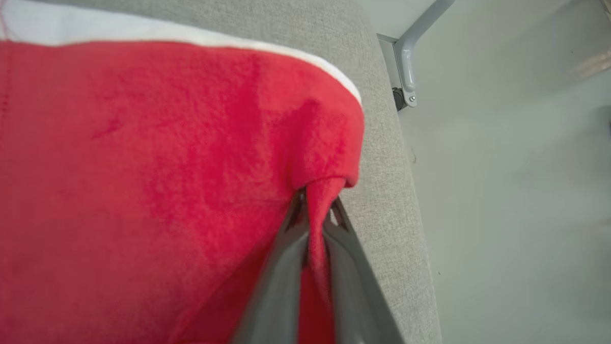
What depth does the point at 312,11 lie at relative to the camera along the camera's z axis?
0.220 metres

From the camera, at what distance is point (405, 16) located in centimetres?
62.4

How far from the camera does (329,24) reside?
8.91 inches

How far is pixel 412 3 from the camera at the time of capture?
60.0cm

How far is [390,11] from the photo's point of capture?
616 millimetres

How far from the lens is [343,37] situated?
22.9cm

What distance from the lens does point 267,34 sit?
18.6cm
